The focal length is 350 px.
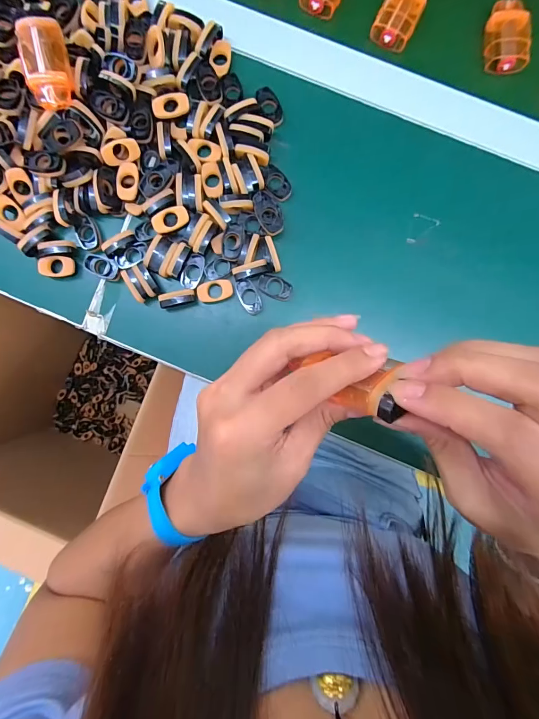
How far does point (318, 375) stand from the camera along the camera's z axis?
0.505 feet

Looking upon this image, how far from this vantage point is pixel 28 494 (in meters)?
0.903

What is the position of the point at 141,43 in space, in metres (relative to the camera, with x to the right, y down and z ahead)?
(-0.114, -0.282, 0.301)

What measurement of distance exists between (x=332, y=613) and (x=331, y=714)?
0.040m

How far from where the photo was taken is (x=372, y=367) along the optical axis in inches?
6.34

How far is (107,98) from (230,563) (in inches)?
15.24

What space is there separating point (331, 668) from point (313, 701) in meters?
0.015

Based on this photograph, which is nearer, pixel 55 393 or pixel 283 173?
pixel 283 173

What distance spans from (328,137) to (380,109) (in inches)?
2.02

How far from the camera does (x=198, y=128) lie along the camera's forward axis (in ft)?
1.027

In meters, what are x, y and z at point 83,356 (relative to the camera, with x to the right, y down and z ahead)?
(-0.530, -0.011, 0.988)

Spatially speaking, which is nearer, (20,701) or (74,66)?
(20,701)

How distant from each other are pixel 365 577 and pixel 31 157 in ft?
1.375

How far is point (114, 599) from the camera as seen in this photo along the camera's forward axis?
18.7 centimetres

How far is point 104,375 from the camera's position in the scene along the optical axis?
994 mm

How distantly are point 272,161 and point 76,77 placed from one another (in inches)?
7.11

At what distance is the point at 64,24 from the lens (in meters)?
0.307

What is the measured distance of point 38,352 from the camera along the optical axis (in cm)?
84.5

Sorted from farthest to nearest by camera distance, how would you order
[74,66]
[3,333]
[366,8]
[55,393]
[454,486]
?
1. [55,393]
2. [3,333]
3. [366,8]
4. [74,66]
5. [454,486]

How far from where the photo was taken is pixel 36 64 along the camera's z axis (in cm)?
27.8

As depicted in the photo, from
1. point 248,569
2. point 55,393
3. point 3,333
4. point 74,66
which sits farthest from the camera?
point 55,393

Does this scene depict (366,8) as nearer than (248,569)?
No

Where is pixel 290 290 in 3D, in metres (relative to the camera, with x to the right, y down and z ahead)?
(0.019, -0.066, 0.334)
